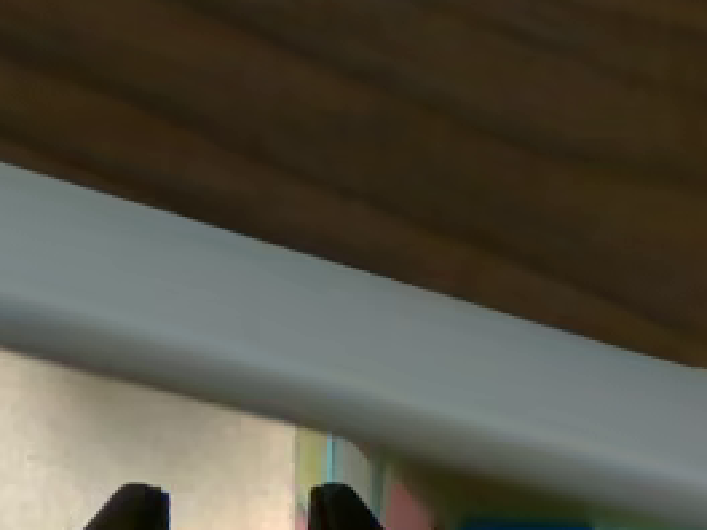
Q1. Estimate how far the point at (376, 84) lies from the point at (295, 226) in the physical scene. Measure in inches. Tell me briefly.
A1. The estimated distance from the point at (376, 84) to the point at (295, 226) is 1.1 inches.

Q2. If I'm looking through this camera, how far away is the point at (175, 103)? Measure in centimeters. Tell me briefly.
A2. The depth of the point at (175, 103) is 13.6 centimeters.

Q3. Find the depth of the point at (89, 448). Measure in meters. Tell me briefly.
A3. From the viewpoint of this photo, the point at (89, 448) is 0.138 meters away.

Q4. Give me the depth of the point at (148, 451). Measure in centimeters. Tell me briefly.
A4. In this image, the depth of the point at (148, 451) is roughly 14.0 centimeters.

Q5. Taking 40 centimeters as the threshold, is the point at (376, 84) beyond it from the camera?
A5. Nope.

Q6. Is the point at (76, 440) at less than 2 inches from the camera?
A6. Nope.

